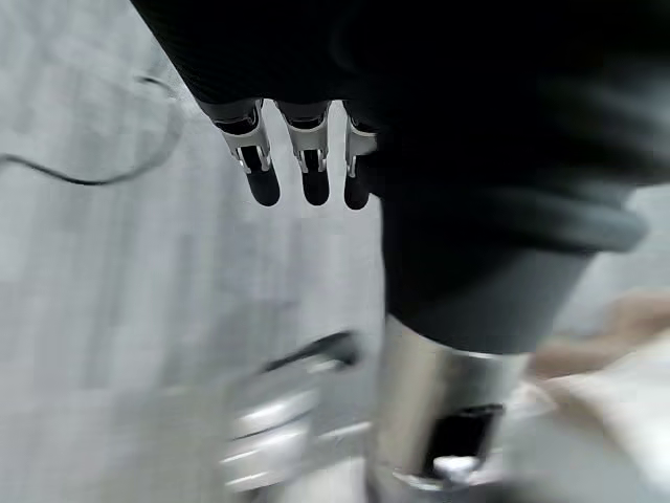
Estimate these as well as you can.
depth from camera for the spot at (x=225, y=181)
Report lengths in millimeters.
651 millimeters
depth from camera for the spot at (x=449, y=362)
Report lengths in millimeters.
105 millimeters
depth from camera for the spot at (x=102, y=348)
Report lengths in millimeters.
543 millimeters
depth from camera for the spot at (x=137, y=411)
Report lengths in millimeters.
529 millimeters
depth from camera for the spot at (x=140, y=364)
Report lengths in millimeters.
546 millimeters
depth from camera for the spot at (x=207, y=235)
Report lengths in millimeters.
619 millimeters
